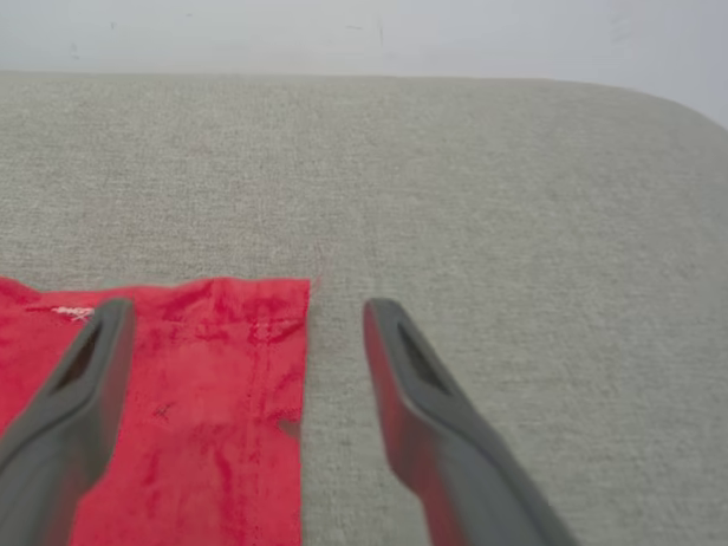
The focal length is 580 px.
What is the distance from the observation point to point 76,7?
0.448 m

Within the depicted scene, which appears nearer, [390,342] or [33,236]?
[390,342]

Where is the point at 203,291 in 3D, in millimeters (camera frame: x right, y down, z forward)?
(-57, 6, 200)

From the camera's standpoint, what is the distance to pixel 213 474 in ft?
0.532

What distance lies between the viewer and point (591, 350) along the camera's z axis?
0.745ft

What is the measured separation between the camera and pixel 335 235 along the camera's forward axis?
0.805 feet

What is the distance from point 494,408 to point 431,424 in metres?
0.124

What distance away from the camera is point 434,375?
0.092 metres

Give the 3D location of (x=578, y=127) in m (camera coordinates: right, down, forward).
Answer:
(0.119, -0.083, 0.357)

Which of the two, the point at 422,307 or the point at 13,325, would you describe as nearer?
the point at 13,325

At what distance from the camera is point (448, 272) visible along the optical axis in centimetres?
24.2

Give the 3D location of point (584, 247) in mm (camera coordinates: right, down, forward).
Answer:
(92, -11, 269)

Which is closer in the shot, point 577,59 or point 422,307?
point 422,307

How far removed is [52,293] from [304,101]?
7.70 inches

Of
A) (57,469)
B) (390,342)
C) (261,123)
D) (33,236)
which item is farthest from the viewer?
(261,123)

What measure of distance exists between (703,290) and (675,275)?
11 mm

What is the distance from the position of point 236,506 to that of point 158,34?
0.443 metres

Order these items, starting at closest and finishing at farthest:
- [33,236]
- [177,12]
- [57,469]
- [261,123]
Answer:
[57,469] → [33,236] → [261,123] → [177,12]

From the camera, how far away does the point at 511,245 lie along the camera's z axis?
10.27 inches

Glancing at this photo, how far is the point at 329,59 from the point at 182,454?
43.3 cm

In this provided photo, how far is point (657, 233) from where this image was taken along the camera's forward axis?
0.944 feet

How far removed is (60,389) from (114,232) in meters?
0.163

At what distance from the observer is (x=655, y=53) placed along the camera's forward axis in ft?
1.875
